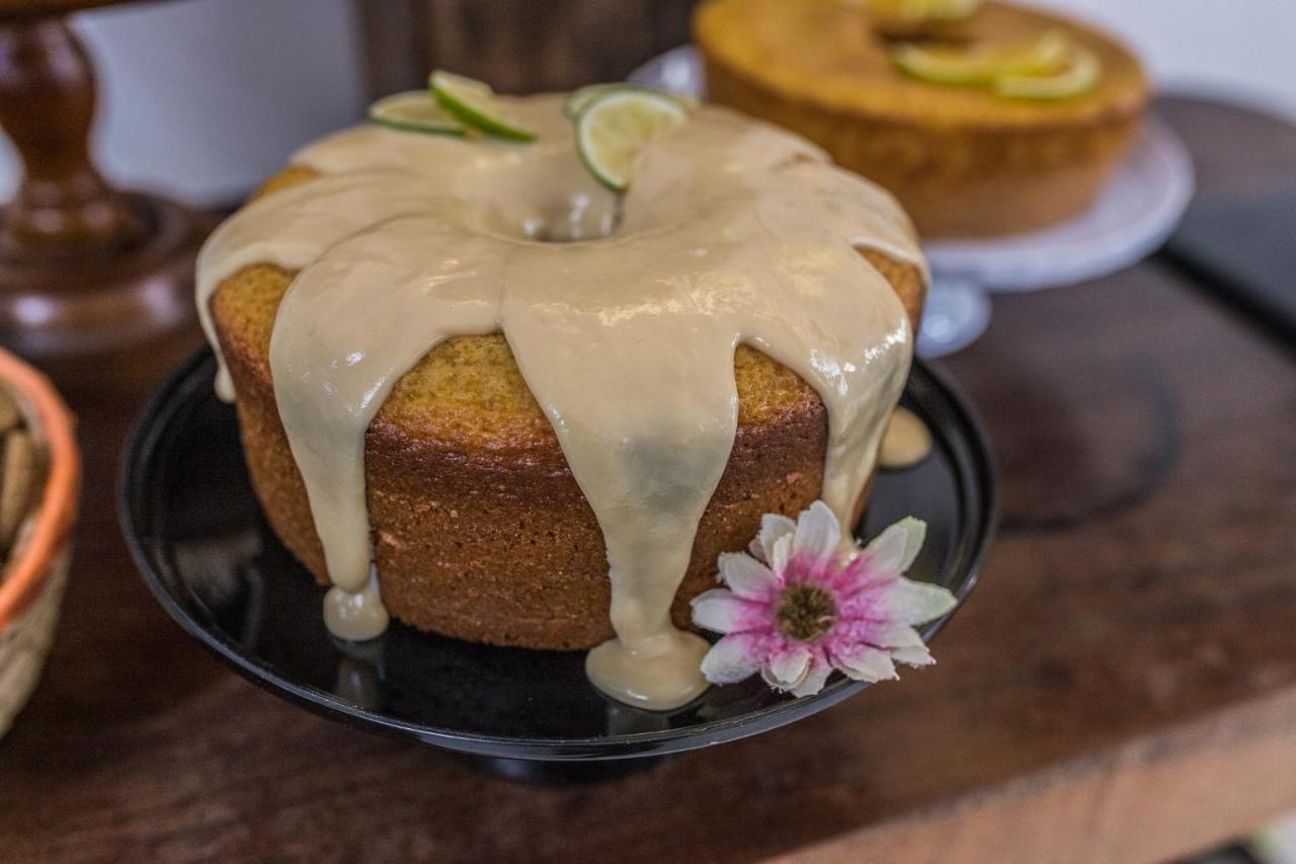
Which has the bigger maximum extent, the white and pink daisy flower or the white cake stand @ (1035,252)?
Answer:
the white cake stand
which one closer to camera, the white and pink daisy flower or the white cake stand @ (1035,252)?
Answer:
the white and pink daisy flower
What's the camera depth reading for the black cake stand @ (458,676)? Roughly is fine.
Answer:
52 centimetres
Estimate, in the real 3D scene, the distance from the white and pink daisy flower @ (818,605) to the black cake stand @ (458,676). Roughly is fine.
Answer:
12 centimetres
